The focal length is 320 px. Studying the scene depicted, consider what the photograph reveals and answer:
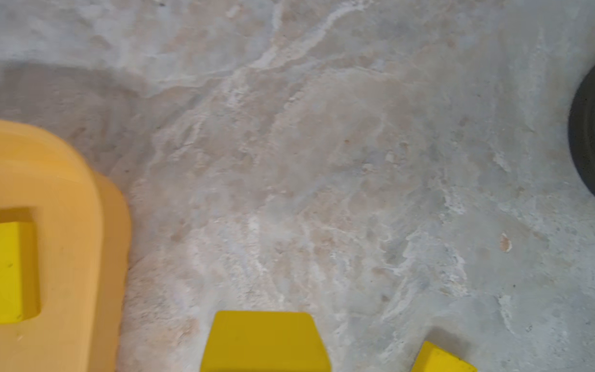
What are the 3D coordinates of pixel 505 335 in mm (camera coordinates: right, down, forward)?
(139, 95, 228)

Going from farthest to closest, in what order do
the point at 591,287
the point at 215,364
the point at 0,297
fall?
the point at 591,287 > the point at 0,297 > the point at 215,364

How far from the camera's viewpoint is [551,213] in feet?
0.783

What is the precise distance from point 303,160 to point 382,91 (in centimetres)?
7.3

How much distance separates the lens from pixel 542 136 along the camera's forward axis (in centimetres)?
24.4

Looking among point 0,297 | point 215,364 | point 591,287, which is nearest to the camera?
point 215,364

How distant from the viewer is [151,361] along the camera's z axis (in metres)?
0.205

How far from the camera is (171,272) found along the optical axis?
213 millimetres

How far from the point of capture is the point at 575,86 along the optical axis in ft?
0.814

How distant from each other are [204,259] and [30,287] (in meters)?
0.119

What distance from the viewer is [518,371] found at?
8.90 inches

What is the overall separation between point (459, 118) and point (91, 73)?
26.7 centimetres

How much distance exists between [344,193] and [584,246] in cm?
16.4

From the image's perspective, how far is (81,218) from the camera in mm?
213

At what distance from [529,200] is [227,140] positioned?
0.689ft

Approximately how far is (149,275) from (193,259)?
3.3cm

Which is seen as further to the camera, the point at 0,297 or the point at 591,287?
the point at 591,287

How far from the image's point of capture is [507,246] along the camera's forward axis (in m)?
0.235

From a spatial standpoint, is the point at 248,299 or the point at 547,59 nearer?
the point at 248,299

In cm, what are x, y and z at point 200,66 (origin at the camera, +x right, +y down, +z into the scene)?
(-7.2, -8.0, 23.6)

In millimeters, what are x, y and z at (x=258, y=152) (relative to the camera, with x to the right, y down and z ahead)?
(-29, -21, 227)

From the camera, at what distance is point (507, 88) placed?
0.247 meters

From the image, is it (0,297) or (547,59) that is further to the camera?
(547,59)
